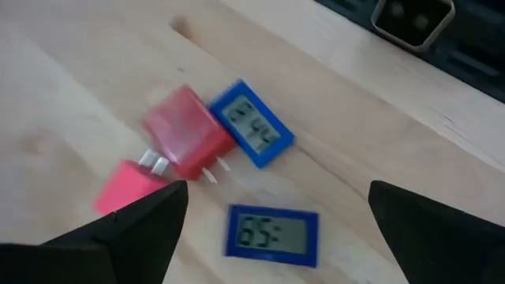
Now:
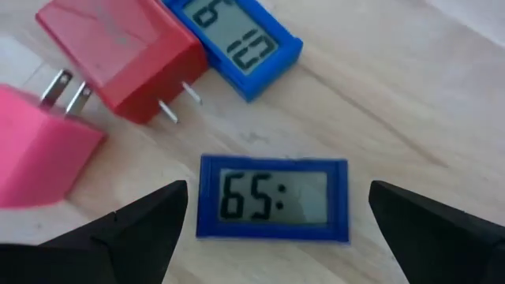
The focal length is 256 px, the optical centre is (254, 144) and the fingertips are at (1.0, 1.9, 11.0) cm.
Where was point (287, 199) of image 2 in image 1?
[280, 236]
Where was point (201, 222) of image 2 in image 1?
[226, 246]
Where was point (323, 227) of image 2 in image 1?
[301, 255]
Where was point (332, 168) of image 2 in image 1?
[308, 218]
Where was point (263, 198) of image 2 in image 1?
[265, 234]
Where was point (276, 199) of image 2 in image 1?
[273, 235]
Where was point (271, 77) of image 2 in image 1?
[274, 154]
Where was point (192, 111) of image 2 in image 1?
[225, 174]
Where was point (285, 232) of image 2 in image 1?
[278, 257]
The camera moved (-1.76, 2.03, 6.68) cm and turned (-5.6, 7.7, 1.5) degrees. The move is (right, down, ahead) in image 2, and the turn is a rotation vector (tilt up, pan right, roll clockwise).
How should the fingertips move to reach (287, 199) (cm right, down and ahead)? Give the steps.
Same point in image 1: (280, 236)
Lens distortion: small
Without the rotation = (280, 236) rotated by (5.6, -7.7, -1.5) degrees = (247, 208)
Disparity in x = 247 - 287 = -40 px
Pixels from centre = 247 - 254 = -7 px
Depth = (focal length × move right - pixels from centre × move ahead) / disparity = (256 × (-1.76) - (-7) × 6.68) / (-40) = (-450.56 - (-46.76)) / (-40) = -403.8 / (-40) = 10.1 cm
Right of the camera = (x - centre x) × depth / focal length = (287 - 254) × 10.1 / 256 = 1.3 cm
Down from the camera = (y - centre y) × depth / focal length = (199 - 144) × 10.1 / 256 = 2.2 cm
Offset = (right, down, depth) - fingertips = (1.3, 2.2, 10.1) - (1.0, 1.9, 11.0) = (0.3, 0.3, -0.9) cm
Would closing now pinch that exact spot? yes
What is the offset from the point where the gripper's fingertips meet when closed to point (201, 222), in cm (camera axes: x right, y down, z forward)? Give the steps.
Same point in image 1: (226, 246)
Lens distortion: small
Without the rotation = (226, 246) rotated by (5.6, -7.7, -1.5) degrees = (194, 221)
Disparity in x = 194 - 201 = -7 px, too small to triangulate
Estimated depth ≈ 10.3 cm
Right of the camera = (x - centre x) × depth / focal length = (201 - 254) × 10.3 / 256 = -2.1 cm
Down from the camera = (y - centre y) × depth / focal length = (222 - 144) × 10.3 / 256 = 3.1 cm
Offset = (right, down, depth) - fingertips = (-2.1, 3.1, 10.3) - (1.0, 1.9, 11.0) = (-3.1, 1.2, -0.7) cm
Would closing now pinch that exact spot? maybe
